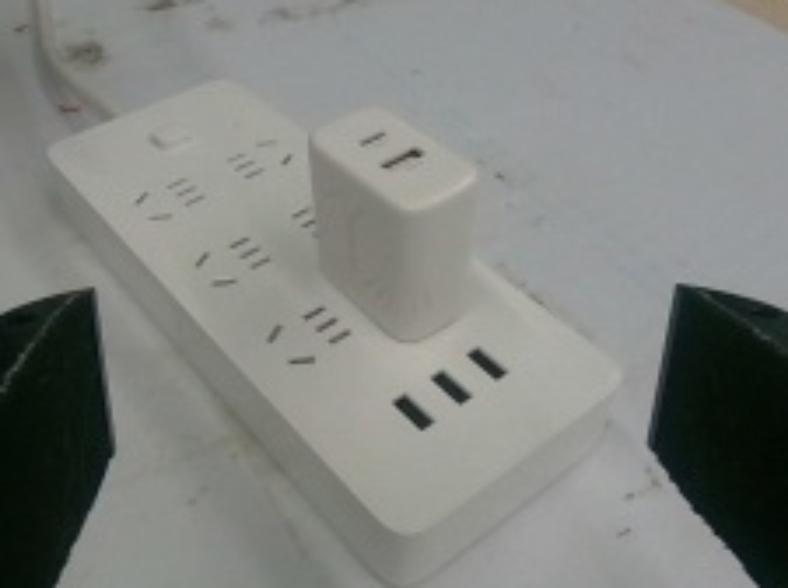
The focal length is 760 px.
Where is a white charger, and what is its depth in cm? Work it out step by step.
Location: (390, 180)
Edge pixels: (392, 117), (392, 337)
Span in the image = 337 - 117 = 220 px
Actual span ≈ 6.1 cm
Depth = focal length × actual span / span in the image = 760 × 6.1 / 220 = 21.1 cm
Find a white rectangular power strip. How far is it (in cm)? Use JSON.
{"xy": [422, 432], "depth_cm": 20.2}
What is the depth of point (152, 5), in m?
0.438
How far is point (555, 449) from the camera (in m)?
0.206
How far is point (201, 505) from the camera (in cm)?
22.3
